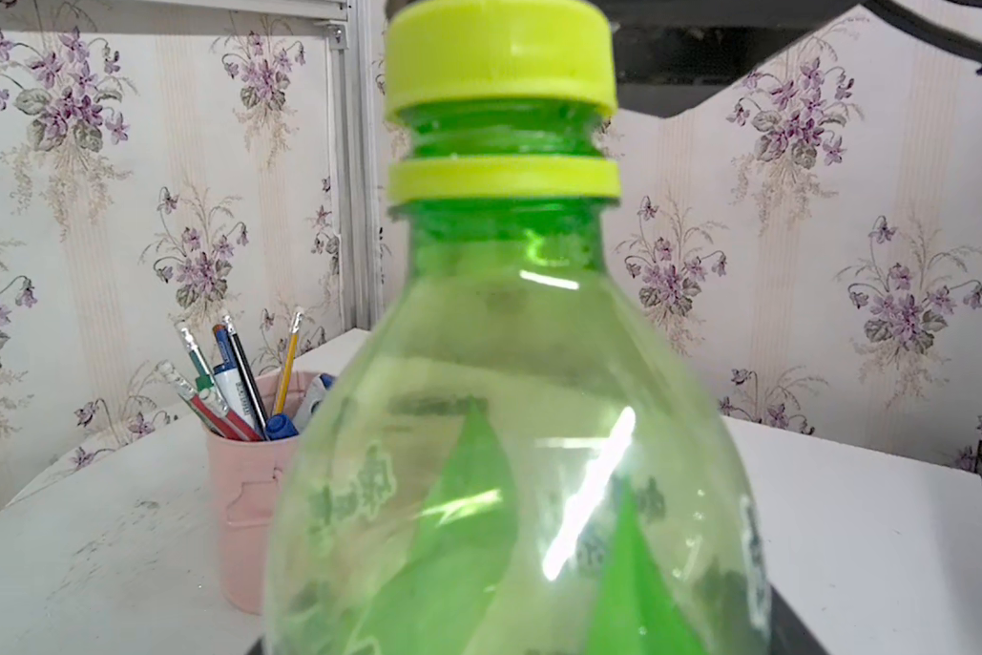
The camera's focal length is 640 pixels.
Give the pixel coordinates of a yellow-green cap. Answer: 498,54
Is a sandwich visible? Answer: No.
